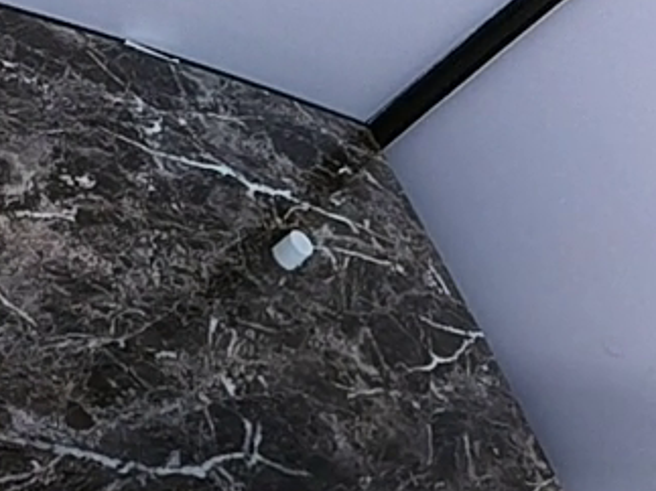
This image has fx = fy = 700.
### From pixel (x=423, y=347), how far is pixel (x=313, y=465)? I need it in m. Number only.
0.219

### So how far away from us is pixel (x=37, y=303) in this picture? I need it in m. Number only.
0.357

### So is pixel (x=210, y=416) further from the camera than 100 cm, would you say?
no

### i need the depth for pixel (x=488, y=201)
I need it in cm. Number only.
83.8

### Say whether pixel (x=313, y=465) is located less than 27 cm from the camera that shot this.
no

